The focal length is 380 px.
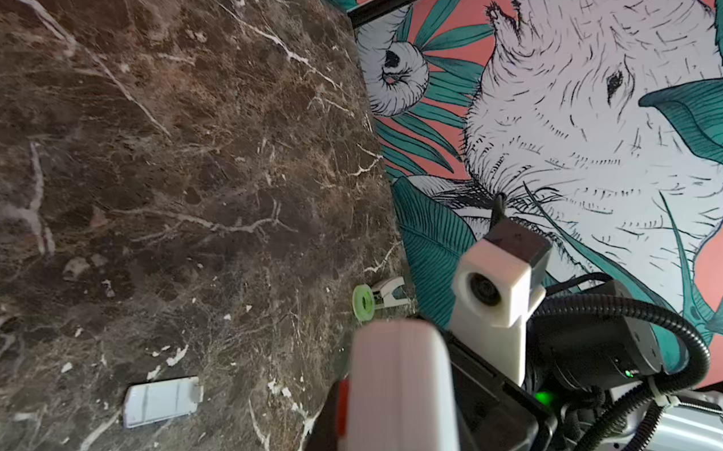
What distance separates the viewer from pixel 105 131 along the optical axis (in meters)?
0.312

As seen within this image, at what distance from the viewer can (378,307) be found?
634 mm

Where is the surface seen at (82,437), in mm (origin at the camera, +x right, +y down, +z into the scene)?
(-176, 124, 274)

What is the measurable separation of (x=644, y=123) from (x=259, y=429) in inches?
30.28

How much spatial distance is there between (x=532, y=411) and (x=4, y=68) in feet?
1.249

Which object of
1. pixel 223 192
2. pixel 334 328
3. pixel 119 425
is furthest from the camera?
pixel 334 328

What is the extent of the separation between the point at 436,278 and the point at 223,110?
608 millimetres

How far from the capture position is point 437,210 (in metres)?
0.864

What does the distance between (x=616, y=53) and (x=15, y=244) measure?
2.860ft

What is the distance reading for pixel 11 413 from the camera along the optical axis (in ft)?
0.804

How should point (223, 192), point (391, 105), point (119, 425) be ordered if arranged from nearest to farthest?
point (119, 425)
point (223, 192)
point (391, 105)

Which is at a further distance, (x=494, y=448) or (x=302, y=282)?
(x=302, y=282)

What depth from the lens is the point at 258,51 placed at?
1.644 feet

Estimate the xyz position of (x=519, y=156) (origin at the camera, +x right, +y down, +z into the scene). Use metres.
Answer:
(0.331, -0.137, 0.772)

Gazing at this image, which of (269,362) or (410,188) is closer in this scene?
(269,362)

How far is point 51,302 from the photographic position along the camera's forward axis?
268 mm

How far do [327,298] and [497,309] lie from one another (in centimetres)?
36.5

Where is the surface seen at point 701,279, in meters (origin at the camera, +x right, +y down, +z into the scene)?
(0.615, 0.090, 0.666)

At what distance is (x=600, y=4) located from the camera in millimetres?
667

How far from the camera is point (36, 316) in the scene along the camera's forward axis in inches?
10.25

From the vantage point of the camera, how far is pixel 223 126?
1.395 feet

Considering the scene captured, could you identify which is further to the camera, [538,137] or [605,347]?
[538,137]

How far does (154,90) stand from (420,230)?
63.7 cm
